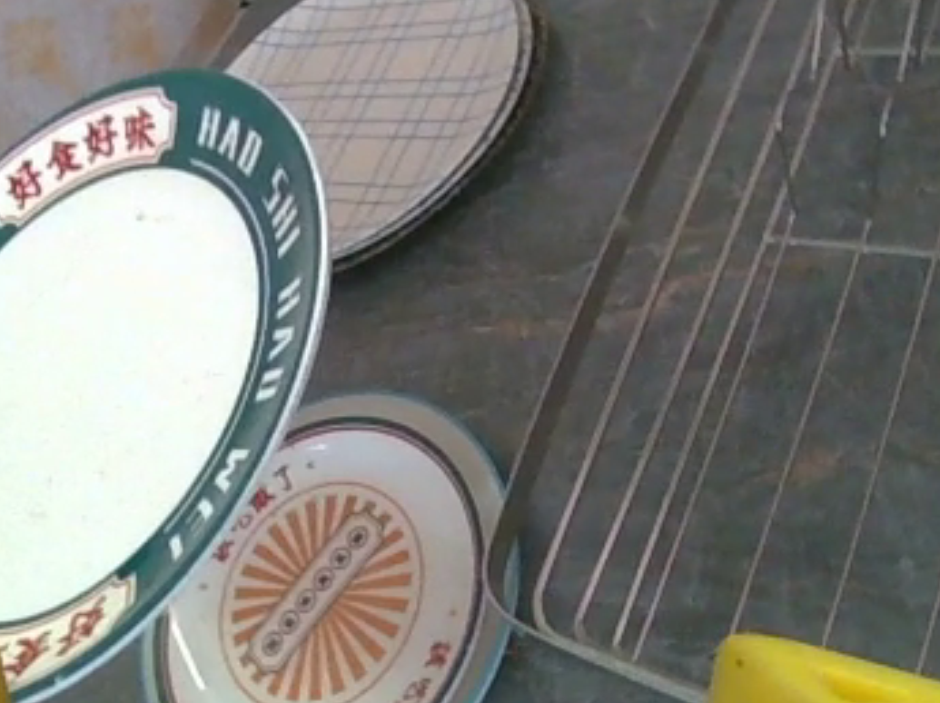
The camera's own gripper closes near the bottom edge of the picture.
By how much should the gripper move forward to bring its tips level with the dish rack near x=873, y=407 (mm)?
296
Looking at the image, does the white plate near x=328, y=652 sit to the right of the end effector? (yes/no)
No
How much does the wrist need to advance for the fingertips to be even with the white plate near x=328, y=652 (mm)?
293
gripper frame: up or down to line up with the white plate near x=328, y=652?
down
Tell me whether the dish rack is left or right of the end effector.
right
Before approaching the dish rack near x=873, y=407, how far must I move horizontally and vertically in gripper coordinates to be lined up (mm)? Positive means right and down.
[210, 159]
